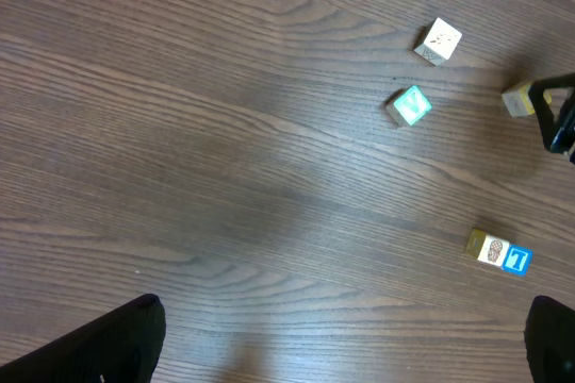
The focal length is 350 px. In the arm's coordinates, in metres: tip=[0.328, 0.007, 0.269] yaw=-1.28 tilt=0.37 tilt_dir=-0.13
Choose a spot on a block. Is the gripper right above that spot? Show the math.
Block: pixel (437, 46)
Spot straight below the gripper: (298, 193)
Error right in the image ≈ 0.134 m
Error up in the image ≈ 0.148 m
Image right, in the arm's axes = (cos(yaw), sin(yaw)) = (cos(-1.28), sin(-1.28)) = (0.287, -0.958)
Image up, in the arm's axes = (-sin(yaw), cos(yaw)) = (0.958, 0.287)
Move = error right * image right + error up * image up = 0.134 * (0.287, -0.958) + 0.148 * (0.958, 0.287) = (0.180, -0.086) m
Goal = tip + move = (0.328, 0.007) + (0.180, -0.086) = (0.508, -0.079) m
Length of the move = sqrt(0.180^2 + (-0.086)^2) = 0.199 m
Lined up (within 0.02 m)? 0.199 >= 0.02, so no
